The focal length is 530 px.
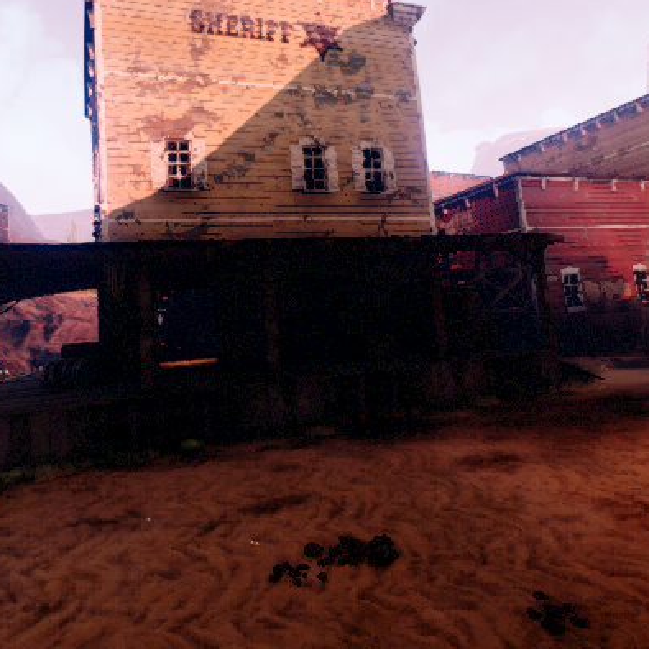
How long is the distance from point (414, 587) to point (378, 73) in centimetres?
1551

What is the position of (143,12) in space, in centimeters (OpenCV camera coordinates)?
(-499, -863, 1305)

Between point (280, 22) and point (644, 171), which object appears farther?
point (644, 171)

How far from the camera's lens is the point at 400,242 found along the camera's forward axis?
37.4 feet

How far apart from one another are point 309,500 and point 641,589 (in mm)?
3322

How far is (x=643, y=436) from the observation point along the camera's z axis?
873 cm

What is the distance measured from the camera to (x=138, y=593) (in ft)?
14.7

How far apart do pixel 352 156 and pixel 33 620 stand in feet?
45.9

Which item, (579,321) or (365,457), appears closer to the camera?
(365,457)

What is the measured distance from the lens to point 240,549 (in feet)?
17.4

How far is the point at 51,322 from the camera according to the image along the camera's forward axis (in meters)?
27.0

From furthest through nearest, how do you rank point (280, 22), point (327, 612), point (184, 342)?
point (184, 342), point (280, 22), point (327, 612)

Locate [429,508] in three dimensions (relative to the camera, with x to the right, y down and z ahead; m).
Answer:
(1.08, 1.91, 6.12)

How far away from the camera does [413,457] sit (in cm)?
816

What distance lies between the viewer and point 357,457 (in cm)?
833

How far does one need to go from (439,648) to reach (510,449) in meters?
5.08

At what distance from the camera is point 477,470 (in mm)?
7376

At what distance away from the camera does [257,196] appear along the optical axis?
14.4 meters

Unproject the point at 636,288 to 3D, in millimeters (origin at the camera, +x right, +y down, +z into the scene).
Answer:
(12920, -1748, 23473)

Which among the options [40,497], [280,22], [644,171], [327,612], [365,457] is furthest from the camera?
[644,171]

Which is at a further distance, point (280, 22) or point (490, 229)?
point (490, 229)

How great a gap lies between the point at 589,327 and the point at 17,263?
60.7 ft

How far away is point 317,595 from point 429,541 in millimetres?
1393
